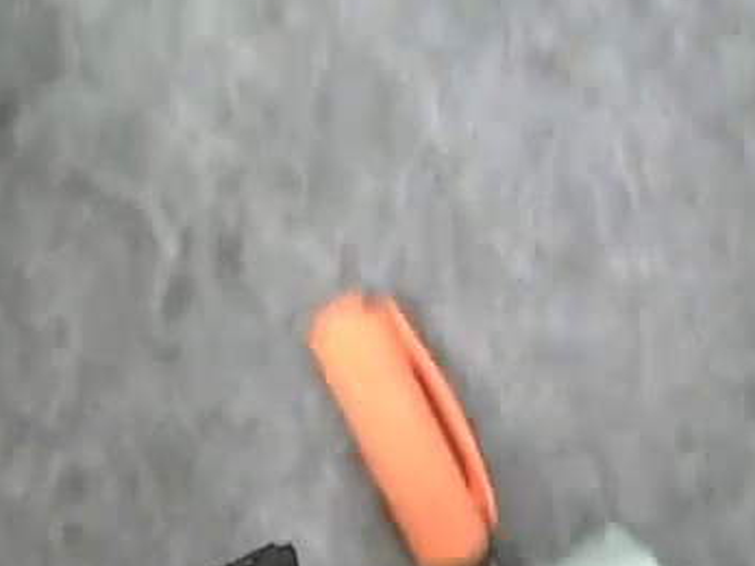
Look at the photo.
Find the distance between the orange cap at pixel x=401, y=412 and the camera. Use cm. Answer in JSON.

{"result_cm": 14.4}

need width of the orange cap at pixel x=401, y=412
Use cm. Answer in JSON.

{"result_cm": 1.7}

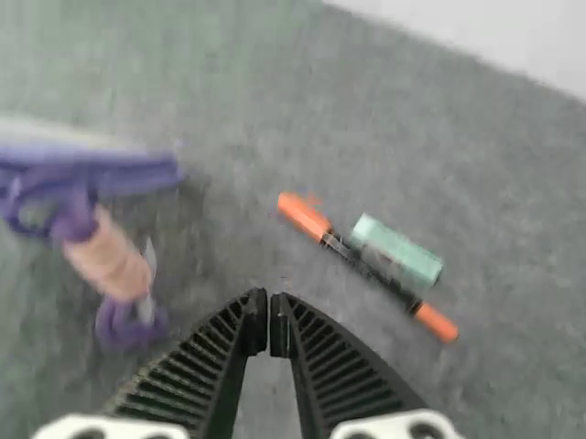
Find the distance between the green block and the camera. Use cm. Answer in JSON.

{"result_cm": 26.4}

